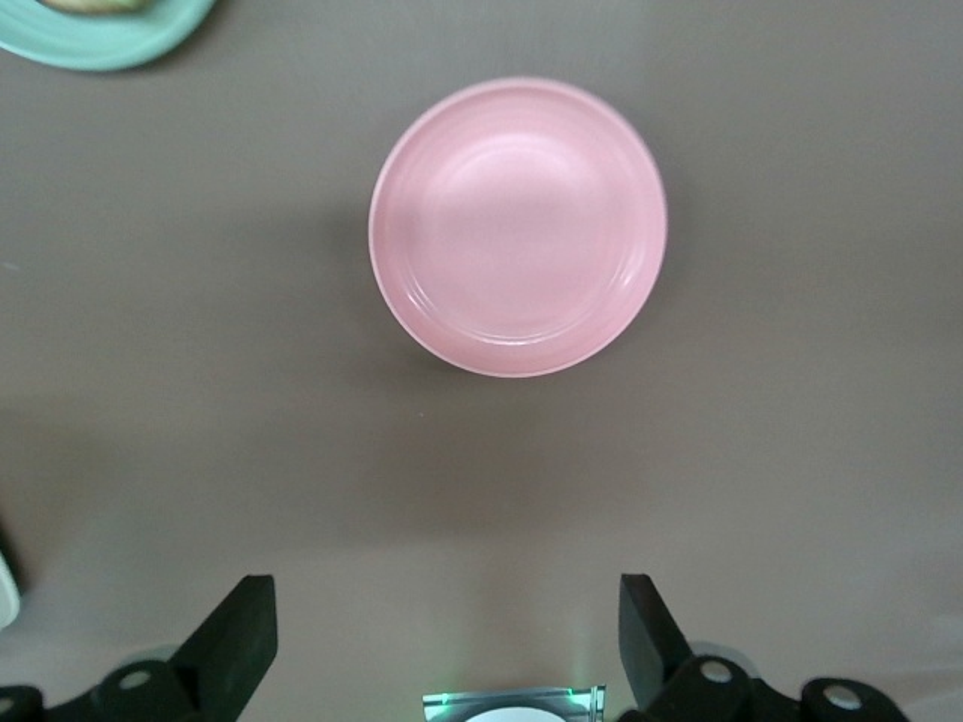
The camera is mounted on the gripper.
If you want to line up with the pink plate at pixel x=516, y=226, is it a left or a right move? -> Right, no doubt.
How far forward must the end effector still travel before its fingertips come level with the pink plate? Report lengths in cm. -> 25.3 centimeters along the approach axis.
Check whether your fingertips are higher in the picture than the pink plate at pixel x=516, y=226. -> No.
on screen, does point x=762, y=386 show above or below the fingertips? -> In the photo, point x=762, y=386 is above the fingertips.
